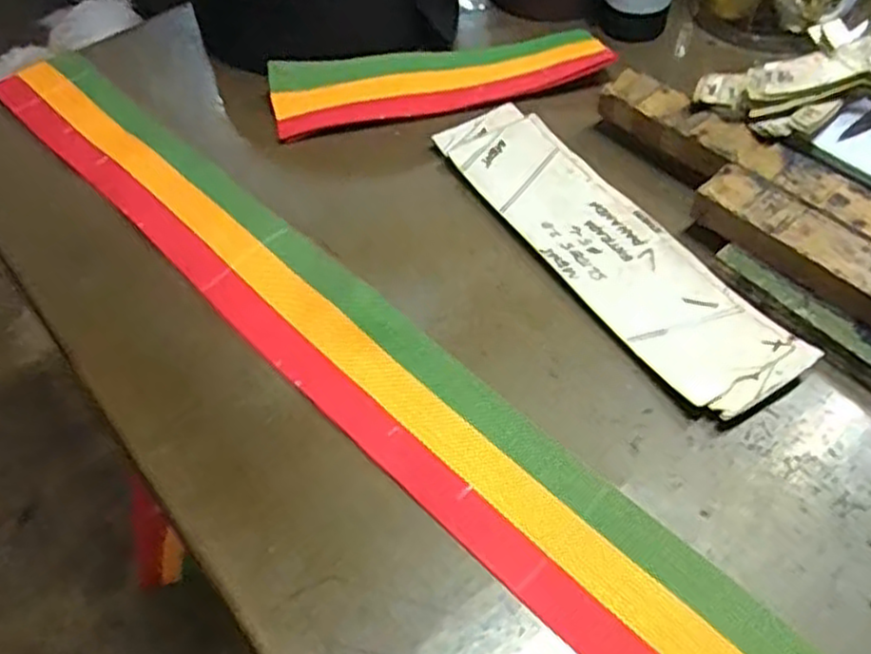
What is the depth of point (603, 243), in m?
0.493
